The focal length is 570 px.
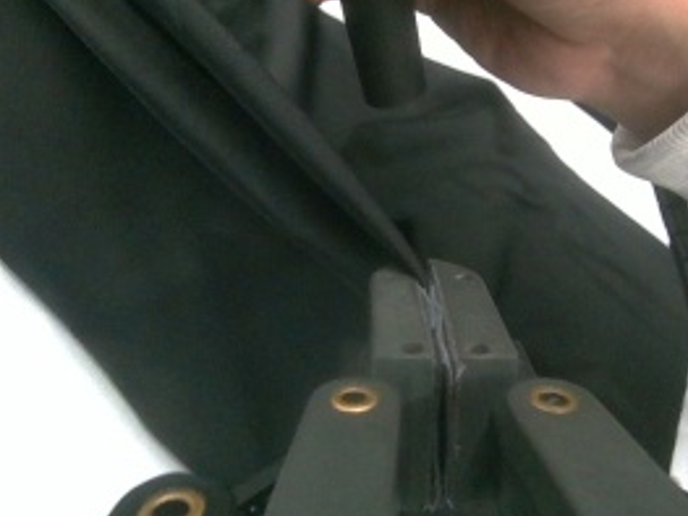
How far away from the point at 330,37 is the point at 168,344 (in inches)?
9.22

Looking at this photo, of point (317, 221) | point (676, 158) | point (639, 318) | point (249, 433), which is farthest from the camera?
point (639, 318)

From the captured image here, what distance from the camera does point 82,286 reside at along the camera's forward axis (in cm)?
19.8

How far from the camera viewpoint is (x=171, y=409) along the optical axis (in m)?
0.192

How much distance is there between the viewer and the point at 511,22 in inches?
6.81

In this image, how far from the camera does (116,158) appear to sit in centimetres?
18.9

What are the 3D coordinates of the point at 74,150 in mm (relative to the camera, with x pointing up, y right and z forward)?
(34, -86, 185)

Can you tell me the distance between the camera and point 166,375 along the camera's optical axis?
0.644 ft

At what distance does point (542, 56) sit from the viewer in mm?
173

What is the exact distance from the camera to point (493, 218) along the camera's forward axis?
1.048 feet

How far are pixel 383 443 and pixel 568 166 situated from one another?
1.140 ft

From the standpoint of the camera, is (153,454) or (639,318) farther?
(639,318)

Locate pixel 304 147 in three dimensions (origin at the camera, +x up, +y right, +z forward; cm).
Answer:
(2.3, -0.8, 12.1)

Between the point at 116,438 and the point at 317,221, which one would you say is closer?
the point at 317,221

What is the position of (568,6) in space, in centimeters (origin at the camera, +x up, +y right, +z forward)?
(6.7, 6.0, 15.1)

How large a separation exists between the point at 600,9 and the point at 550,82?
30 millimetres

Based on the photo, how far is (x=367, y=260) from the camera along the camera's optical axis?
136 mm

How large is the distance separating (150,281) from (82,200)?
3.5cm

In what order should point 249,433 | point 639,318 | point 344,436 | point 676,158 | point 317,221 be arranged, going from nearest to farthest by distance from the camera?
1. point 344,436
2. point 317,221
3. point 676,158
4. point 249,433
5. point 639,318

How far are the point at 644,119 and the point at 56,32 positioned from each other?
0.183 m

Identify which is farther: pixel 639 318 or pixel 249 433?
pixel 639 318

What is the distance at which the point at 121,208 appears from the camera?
7.69 inches

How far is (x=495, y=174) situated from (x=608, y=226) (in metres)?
0.080
